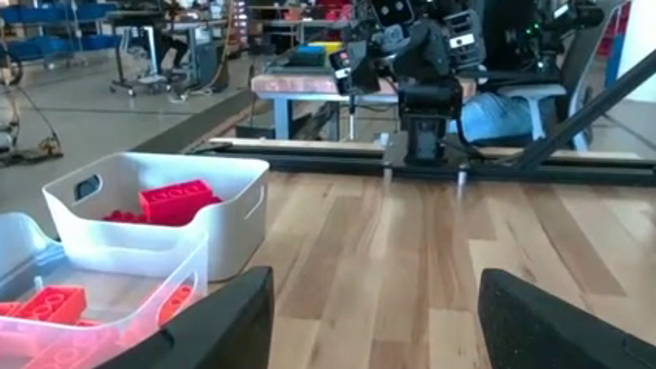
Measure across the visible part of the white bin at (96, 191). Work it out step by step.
Real size ≈ 20.3 cm
Edge pixels: (49, 208), (265, 221)
Size in pixels = √((265 − 49)² + (221 − 208)²) = 216 px
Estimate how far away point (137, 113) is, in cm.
482.6
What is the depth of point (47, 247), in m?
0.451
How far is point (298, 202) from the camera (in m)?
0.662
